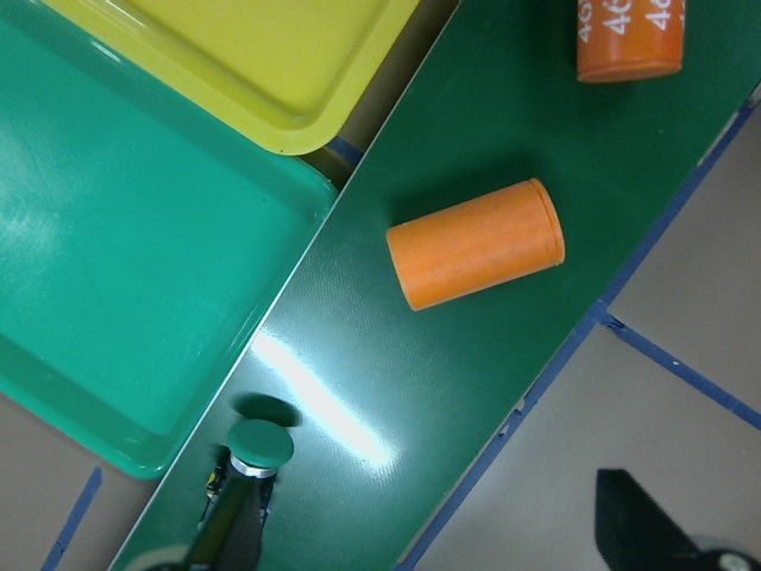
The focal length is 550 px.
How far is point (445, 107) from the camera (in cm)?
29.0
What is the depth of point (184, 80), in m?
0.328
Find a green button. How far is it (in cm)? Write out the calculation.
Pixel: (259, 443)
Opposite edges: (228, 444), (293, 444)
Size in pixels = 293 - 228 = 65 px
Physical size ≈ 3.7 cm
Distance from the camera = focal length · physical size / size in pixels = 550 · 3.7 / 65 = 31.3 cm
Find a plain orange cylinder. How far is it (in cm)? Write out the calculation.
Pixel: (482, 243)
Opposite edges: (396, 271), (557, 217)
Size in pixels = √((557 - 396)² + (271 - 217)²) = 170 px
Physical size ≈ 7.9 cm
Distance from the camera = focal length · physical size / size in pixels = 550 · 7.9 / 170 = 25.6 cm
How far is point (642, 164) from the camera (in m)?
0.291
